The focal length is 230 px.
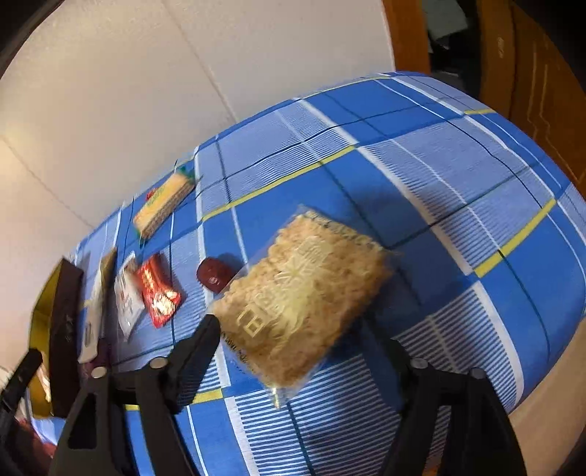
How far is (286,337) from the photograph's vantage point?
10.8 cm

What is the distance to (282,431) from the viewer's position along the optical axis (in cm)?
10.4

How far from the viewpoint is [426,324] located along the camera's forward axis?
11.0cm

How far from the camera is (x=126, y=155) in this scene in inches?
12.03

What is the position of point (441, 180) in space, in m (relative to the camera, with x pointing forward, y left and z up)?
(0.152, -0.130, 0.062)

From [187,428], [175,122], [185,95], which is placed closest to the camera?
[187,428]

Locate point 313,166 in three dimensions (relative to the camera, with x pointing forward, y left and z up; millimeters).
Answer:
(205, -25, 84)

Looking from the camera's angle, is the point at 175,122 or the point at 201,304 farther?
the point at 175,122

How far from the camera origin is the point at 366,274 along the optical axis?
0.114 meters

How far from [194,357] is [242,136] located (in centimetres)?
28.8

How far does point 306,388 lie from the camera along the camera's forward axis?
11.4 centimetres

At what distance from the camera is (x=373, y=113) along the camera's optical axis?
225 mm

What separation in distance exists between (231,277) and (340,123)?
211 millimetres

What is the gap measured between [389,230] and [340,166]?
8.3cm

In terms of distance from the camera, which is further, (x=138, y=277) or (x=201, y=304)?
(x=138, y=277)

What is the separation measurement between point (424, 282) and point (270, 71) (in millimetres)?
390

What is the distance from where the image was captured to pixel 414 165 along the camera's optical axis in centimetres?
16.8
